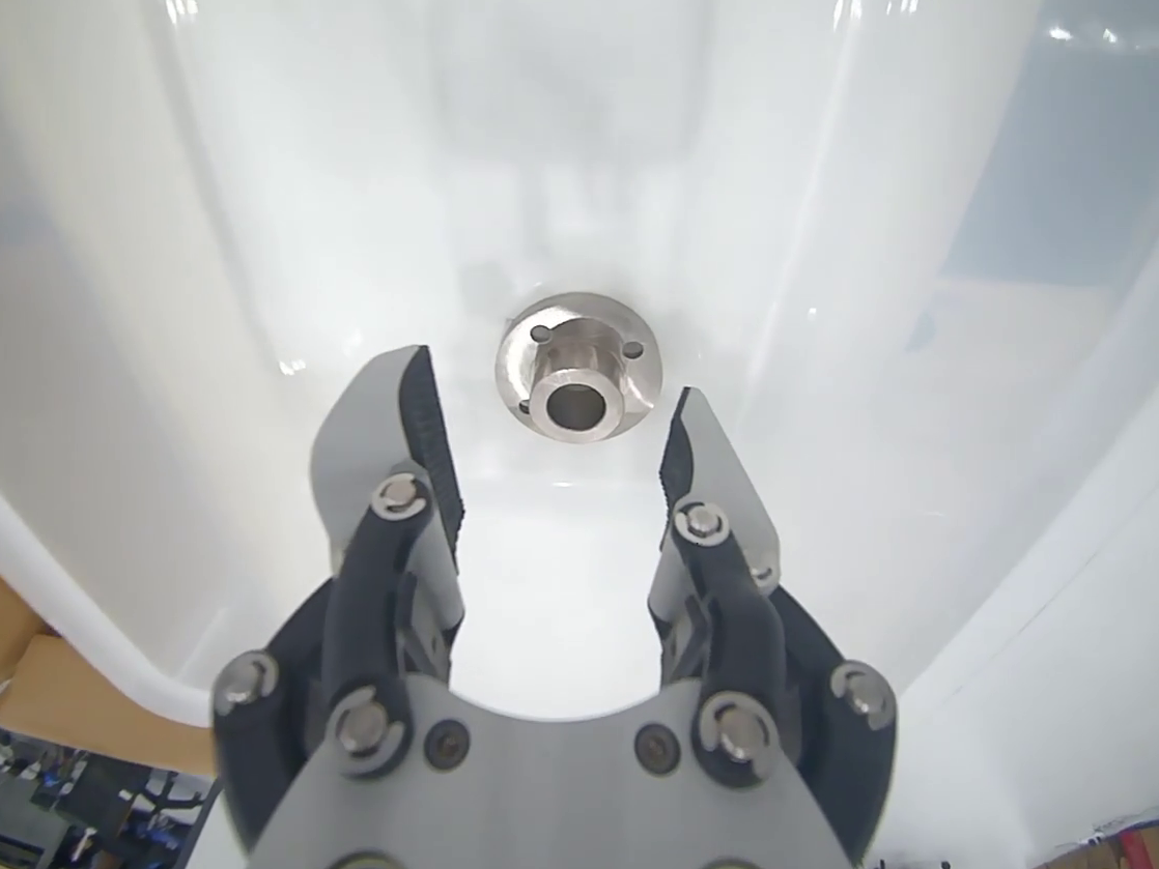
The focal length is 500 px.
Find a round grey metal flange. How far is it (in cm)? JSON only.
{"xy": [580, 372], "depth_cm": 14.6}
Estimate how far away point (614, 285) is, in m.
0.155
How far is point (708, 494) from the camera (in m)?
0.098
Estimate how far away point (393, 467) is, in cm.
10.0
